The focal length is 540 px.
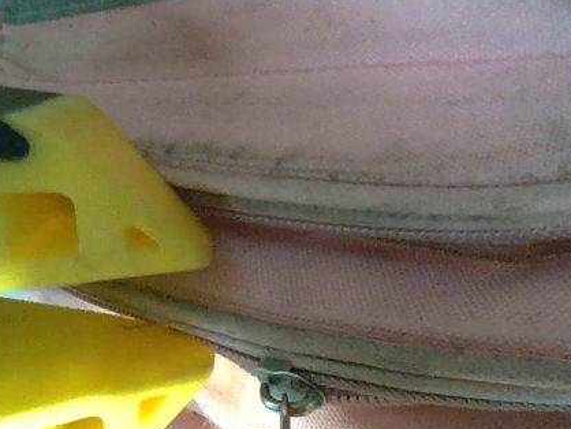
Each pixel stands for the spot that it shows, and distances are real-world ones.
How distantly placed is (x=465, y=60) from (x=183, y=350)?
0.254 ft

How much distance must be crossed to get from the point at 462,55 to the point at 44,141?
76mm

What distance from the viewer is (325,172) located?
10.0cm

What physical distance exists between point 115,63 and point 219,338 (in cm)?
8.7

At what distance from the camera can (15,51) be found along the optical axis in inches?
6.75

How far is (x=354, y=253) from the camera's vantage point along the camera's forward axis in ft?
0.322

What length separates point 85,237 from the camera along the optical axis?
0.081 m

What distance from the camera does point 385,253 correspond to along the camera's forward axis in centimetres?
9.7

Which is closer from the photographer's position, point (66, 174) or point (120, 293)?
point (66, 174)

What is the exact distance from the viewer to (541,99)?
0.317 feet

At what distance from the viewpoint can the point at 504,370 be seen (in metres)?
0.086

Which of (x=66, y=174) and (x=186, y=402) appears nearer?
(x=66, y=174)

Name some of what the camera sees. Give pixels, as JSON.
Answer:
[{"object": "slider ring", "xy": [288, 394]}]

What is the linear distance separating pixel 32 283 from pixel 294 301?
0.144 feet

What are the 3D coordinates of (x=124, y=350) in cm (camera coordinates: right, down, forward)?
(-3.2, 2.7, 10.5)

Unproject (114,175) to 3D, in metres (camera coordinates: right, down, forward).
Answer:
(-0.026, -0.006, 0.082)

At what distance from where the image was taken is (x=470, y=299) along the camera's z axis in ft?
0.301
